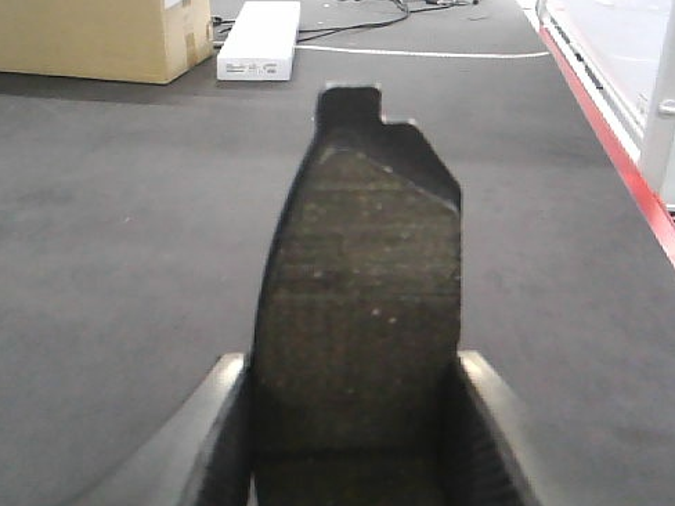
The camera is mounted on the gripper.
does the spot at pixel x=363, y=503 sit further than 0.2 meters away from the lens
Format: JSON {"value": false}
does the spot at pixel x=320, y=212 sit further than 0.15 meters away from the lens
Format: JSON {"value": false}
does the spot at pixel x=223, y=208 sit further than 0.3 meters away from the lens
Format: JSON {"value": true}
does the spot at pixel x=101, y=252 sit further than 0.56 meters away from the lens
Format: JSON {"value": true}
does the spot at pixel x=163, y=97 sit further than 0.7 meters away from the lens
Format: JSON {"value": true}
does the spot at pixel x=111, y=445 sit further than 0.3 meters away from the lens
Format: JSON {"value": true}
